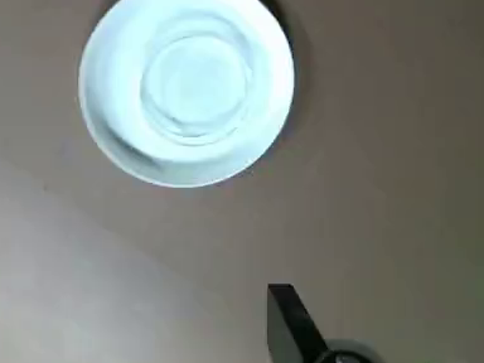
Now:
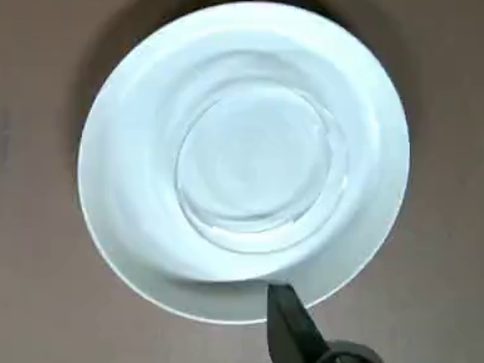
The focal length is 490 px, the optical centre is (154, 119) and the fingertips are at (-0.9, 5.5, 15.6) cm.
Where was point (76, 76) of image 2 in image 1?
out of view
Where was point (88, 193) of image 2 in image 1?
[87, 59]
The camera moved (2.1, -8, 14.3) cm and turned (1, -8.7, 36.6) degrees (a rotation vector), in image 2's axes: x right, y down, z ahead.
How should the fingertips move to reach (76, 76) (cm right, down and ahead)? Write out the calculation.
Match in image 1: out of view, so can't triangulate
Depth ≈ 26.9 cm
Right of the camera = (x - centre x) × depth / focal length = (76 - 154) × 26.9 / 490 = -4.3 cm
Down from the camera = (y - centre y) × depth / focal length = (76 - 119) × 26.9 / 490 = -2.4 cm
Offset = (right, down, depth) - fingertips = (-4.3, -2.4, 26.9) - (-0.9, 5.5, 15.6) = (-3.4, -7.9, 11.3) cm
Between the fingers? no
